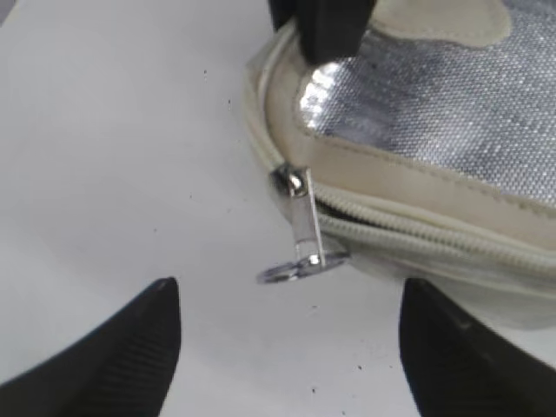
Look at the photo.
**Distance, the cream zipper located at (417, 229) to the silver slider located at (291, 184)? In centimeters, please.**
3.6 cm.

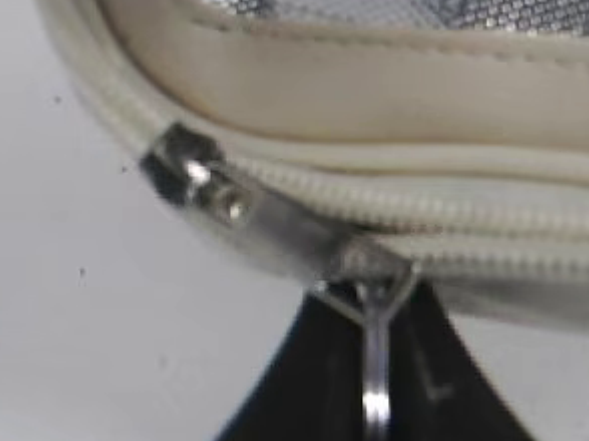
**Distance, pixel (177, 301) to the silver slider located at (257, 213)? In centimeters, please.**
16.8 cm.

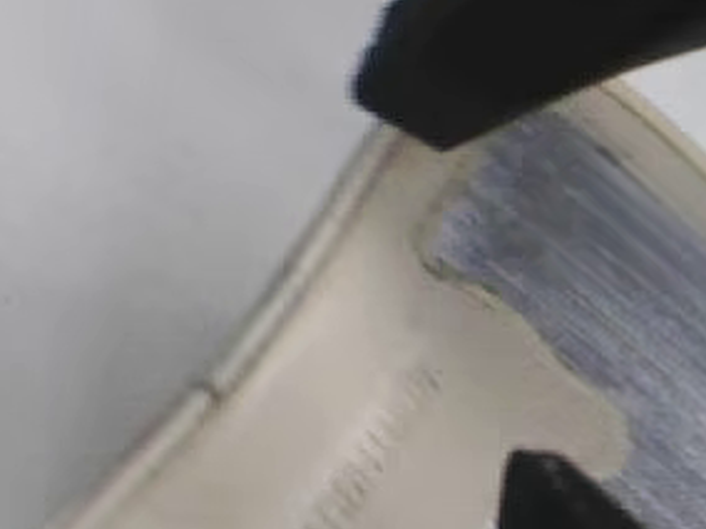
**Distance, the lid located at (406, 502) to pixel (560, 381)? In centimeters, please.**
3.7 cm.

